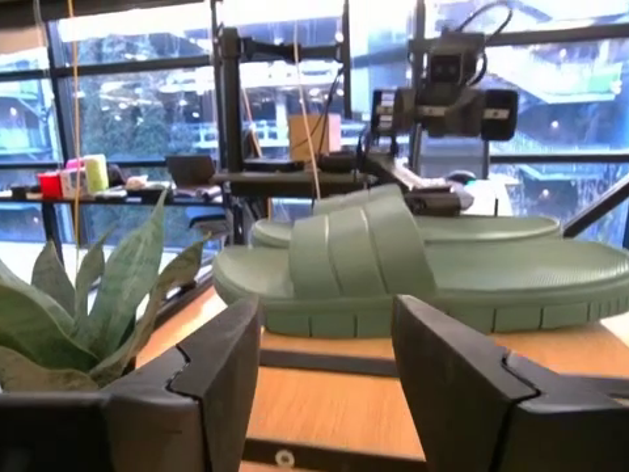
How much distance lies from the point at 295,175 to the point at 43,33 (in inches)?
121.59

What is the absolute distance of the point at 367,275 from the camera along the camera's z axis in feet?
0.754

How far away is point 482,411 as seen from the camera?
67 mm

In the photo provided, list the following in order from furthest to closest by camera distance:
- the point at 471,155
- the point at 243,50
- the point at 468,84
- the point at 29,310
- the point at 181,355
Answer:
the point at 471,155
the point at 243,50
the point at 468,84
the point at 29,310
the point at 181,355

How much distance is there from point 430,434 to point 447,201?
0.672 metres

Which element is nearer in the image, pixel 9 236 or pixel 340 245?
pixel 340 245

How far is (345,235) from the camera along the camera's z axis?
0.810 ft

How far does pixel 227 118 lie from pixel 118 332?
1.051m

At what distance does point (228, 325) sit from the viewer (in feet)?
0.275

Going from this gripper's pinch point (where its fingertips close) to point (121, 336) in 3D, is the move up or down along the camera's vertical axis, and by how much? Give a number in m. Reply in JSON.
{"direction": "down", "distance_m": 0.045}

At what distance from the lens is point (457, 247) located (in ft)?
1.061

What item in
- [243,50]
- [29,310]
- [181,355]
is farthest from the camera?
[243,50]

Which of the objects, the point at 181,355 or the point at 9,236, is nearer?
the point at 181,355

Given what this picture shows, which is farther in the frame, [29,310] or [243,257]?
[243,257]

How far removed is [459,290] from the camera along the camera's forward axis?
23.8cm

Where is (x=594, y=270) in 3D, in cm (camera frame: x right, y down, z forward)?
(16.2, 2.0, 25.3)

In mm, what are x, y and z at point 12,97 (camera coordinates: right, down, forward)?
(-2396, -1097, 3218)

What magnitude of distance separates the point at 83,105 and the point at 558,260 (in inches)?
146.72

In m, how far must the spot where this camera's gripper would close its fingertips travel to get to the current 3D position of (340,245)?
0.133

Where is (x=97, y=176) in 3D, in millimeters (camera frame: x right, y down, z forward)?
(-1121, -308, 2128)

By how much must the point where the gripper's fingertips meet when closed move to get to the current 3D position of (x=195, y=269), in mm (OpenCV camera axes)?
(-73, -1, 133)

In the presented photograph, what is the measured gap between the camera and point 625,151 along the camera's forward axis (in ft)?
9.886

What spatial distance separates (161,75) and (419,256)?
3412 millimetres

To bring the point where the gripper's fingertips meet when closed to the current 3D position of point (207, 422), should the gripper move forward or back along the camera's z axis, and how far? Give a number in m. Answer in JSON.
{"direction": "back", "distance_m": 0.050}

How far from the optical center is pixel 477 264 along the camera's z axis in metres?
0.281

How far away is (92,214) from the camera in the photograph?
8.003 feet

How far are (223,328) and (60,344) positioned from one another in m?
0.202
